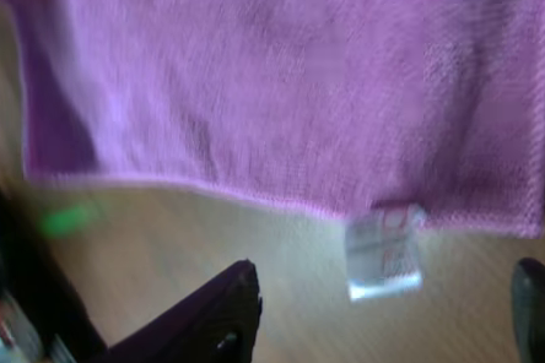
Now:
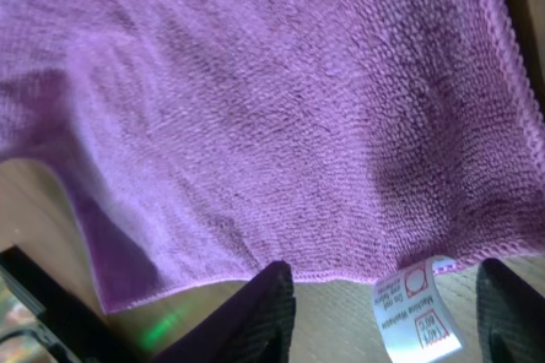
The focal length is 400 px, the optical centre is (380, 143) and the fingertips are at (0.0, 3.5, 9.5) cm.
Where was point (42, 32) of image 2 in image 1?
out of view
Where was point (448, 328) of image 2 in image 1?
[415, 265]
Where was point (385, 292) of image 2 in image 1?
[361, 222]
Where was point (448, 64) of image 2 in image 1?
[495, 37]
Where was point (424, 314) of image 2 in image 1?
[395, 248]
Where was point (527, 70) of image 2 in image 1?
out of view
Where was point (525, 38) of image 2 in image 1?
out of view
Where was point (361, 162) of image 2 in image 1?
[369, 104]
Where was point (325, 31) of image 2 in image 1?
out of view
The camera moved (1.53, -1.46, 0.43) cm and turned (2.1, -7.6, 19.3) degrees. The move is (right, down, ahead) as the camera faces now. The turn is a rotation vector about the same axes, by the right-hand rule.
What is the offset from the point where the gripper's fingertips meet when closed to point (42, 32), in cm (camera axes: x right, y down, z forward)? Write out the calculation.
Same point in image 1: out of view, so can't triangulate
Depth by eye ≈ 17.6 cm
Right of the camera ≈ -15.1 cm
Down from the camera ≈ -5.0 cm
Offset = (right, down, depth) - fingertips = (-15.1, -5.0, 17.6) - (0.0, 3.5, 9.5) = (-15.1, -8.5, 8.1) cm
Between the fingers? no
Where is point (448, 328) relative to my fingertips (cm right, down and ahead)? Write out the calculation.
Same point in image 1: (415, 265)
Lens distortion: small
Without the rotation = (415, 265) rotated by (-2.1, 7.6, -19.3) degrees = (512, 256)
Parallax in y = 256 - 328 = -72 px
Pixels from centre = 256 - 143 = 113 px
Depth = (focal length * move down - pixels from centre * move ahead) / parallax = (400 * (-1.46) - 113 * 0.43) / (-72) = (-584 - 48.59) / (-72) = -632.59 / (-72) = 8.8 cm
Right of the camera = (x - centre x) * depth / focal length = (448 - 380) * 8.8 / 400 = 1.5 cm
Down from the camera = (y - centre y) * depth / focal length = (328 - 143) * 8.8 / 400 = 4.1 cm
Offset = (right, down, depth) - fingertips = (1.5, 4.1, 8.8) - (0.0, 3.5, 9.5) = (1.5, 0.6, -0.7) cm
Between the fingers? yes
